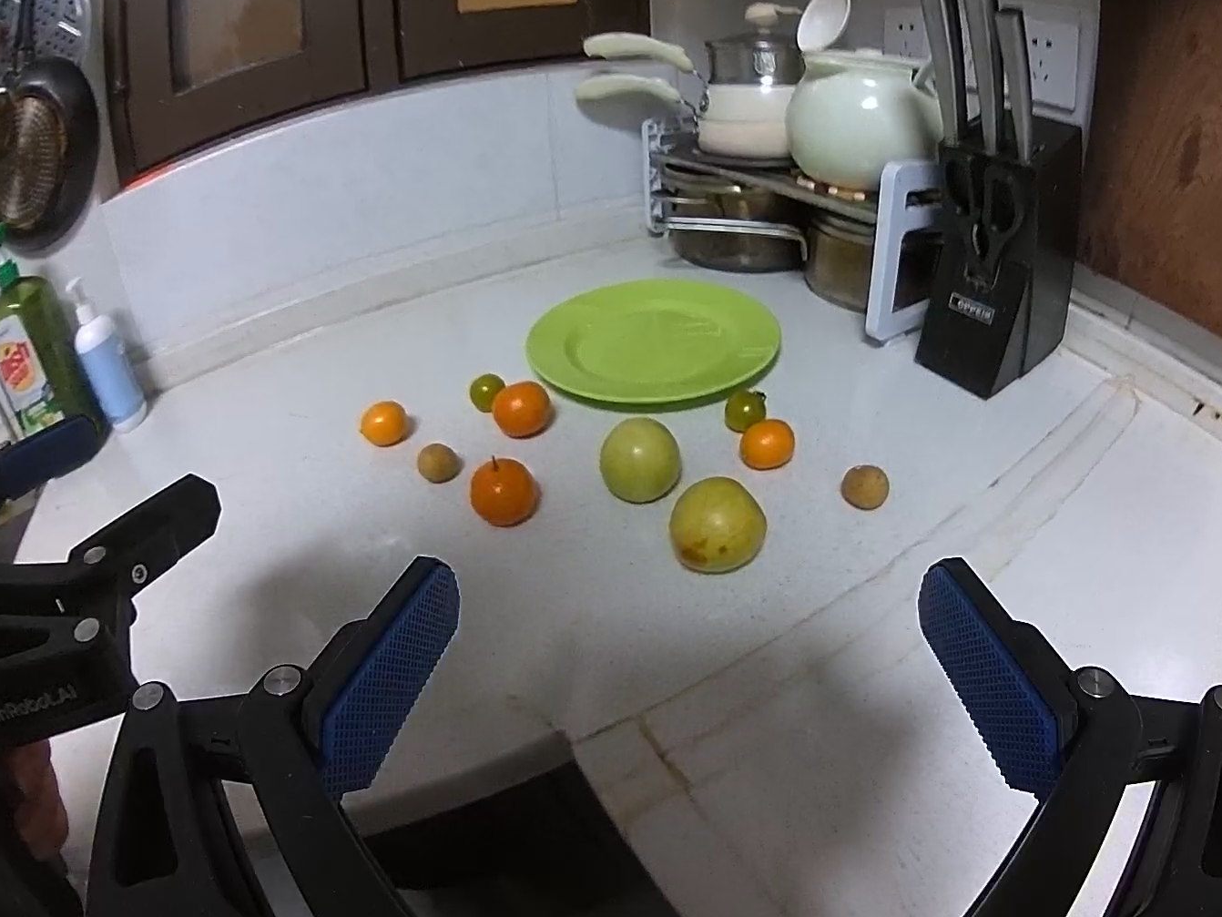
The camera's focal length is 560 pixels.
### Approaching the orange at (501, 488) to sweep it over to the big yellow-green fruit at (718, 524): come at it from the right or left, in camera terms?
left

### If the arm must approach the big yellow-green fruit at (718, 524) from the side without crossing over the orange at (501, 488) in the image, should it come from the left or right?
right

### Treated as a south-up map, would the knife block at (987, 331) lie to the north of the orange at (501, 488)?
no

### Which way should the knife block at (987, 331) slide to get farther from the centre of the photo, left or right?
right

